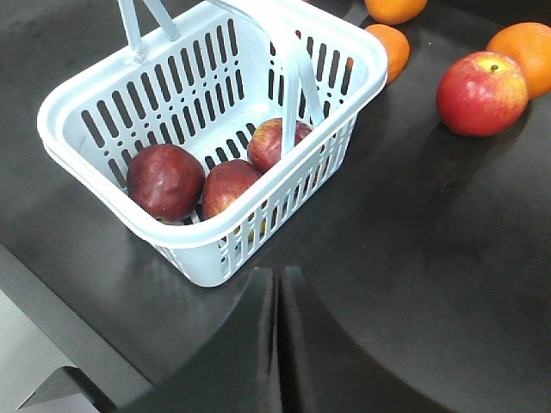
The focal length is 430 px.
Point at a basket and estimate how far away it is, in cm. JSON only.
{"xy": [207, 235], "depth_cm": 28.2}
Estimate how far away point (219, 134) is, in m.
0.516
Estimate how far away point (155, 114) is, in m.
0.427
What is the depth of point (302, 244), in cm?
42.5
